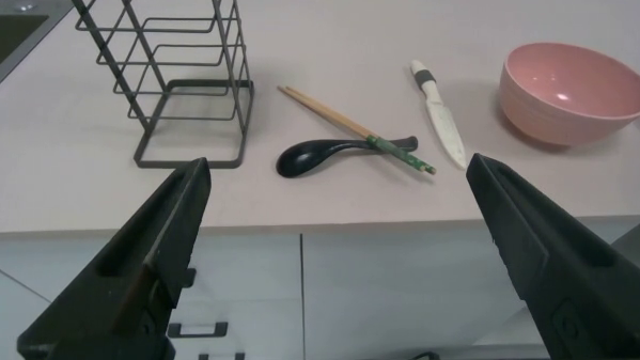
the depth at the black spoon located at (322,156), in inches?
14.4 in
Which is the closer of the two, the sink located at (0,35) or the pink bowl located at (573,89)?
The pink bowl
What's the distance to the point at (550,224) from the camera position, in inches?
3.6 in
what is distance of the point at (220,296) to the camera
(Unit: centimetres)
50.8 cm
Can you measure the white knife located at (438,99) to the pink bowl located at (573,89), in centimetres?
17.0 cm
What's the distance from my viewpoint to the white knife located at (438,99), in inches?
18.0 in
